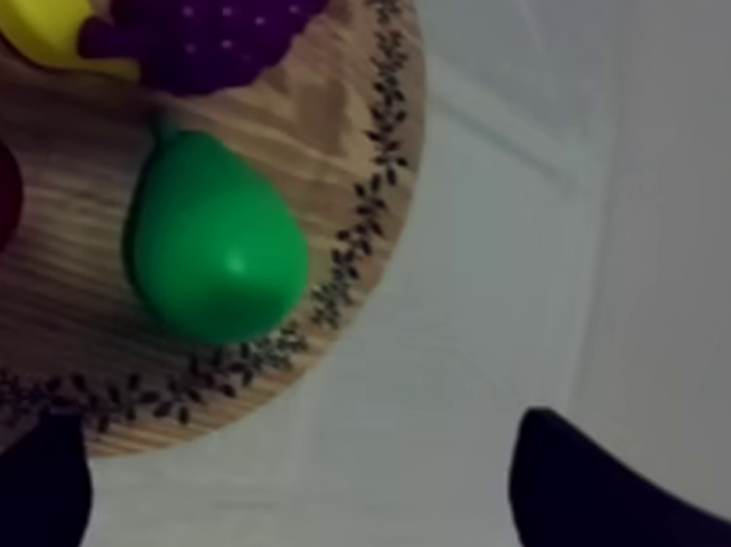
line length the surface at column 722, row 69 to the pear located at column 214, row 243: 38.2 centimetres.
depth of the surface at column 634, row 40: 47.1 centimetres.
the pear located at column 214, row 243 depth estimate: 23.0 centimetres.
